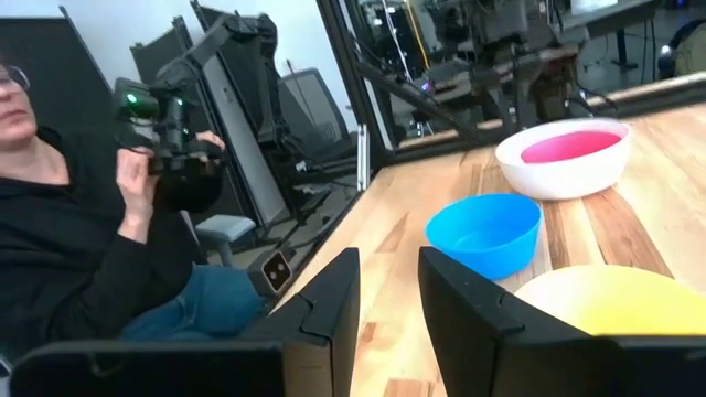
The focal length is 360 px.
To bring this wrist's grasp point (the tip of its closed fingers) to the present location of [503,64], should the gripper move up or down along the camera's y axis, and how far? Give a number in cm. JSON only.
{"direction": "up", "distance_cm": 18.6}

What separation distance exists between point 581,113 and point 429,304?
0.708m

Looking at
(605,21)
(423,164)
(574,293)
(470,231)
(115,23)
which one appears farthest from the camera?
(115,23)

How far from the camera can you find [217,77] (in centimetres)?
227.4

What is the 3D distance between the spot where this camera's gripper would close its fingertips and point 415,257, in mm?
340

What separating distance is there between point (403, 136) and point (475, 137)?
8.26 inches

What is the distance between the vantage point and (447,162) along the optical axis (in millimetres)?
734

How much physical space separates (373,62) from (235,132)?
1760 mm

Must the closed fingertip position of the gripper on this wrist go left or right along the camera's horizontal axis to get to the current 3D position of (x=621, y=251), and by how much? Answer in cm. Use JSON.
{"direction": "right", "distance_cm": 23.3}

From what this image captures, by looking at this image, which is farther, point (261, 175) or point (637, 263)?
point (261, 175)

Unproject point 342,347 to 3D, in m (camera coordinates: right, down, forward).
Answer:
(-0.003, 0.028, 0.068)

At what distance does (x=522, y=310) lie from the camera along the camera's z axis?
6.5 cm

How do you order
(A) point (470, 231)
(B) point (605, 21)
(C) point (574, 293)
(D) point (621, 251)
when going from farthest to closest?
(B) point (605, 21) > (A) point (470, 231) > (D) point (621, 251) > (C) point (574, 293)

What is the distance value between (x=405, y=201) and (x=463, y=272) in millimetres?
560

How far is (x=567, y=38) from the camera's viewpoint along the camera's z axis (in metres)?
0.433

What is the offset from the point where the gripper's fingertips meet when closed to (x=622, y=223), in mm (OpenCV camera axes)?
(259, 5, 247)

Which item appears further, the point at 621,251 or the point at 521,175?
the point at 521,175

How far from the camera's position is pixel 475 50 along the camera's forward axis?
17.26 inches

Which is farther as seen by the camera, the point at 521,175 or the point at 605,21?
the point at 605,21

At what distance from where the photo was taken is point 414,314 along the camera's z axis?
0.344 metres

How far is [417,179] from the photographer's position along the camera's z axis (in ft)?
2.327

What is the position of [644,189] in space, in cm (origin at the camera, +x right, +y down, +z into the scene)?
(32.2, -1.2, 39.3)

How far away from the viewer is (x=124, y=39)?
2.309 metres

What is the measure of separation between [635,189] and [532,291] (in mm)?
239

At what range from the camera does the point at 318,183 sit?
1.005 meters

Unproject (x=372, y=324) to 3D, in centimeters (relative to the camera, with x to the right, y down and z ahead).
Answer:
(1.6, 12.3, 35.2)

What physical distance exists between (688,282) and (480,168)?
15.82 inches
